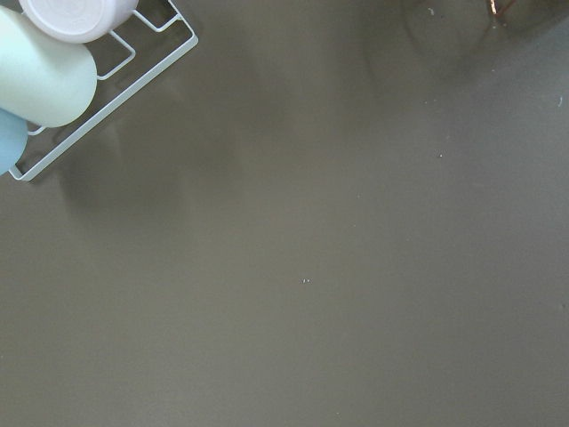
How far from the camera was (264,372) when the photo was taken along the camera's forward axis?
40.2 centimetres

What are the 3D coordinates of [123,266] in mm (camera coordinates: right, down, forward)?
(-161, 51, 412)

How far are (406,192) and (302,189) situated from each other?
0.10 m

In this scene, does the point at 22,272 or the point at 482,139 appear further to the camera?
the point at 22,272

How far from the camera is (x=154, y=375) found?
1.348ft

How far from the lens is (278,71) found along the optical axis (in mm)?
399

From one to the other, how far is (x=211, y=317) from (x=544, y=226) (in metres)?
0.33

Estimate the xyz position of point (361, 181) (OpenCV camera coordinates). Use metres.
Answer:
(0.073, -0.033, 0.394)

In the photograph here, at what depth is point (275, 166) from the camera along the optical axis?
1.313 feet

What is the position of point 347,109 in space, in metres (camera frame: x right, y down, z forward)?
(0.060, -0.101, 0.395)

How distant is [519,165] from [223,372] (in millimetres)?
344

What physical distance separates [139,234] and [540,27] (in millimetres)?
431

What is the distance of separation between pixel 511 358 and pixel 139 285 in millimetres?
364

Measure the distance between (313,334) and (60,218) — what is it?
0.28 meters

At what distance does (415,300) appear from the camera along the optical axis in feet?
1.28

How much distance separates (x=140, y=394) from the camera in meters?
0.41

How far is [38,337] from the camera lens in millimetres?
420

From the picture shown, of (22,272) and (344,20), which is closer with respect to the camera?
(344,20)

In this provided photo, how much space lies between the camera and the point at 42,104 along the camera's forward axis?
0.30m

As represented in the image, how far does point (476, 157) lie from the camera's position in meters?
0.39

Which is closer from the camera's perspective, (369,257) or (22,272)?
(369,257)
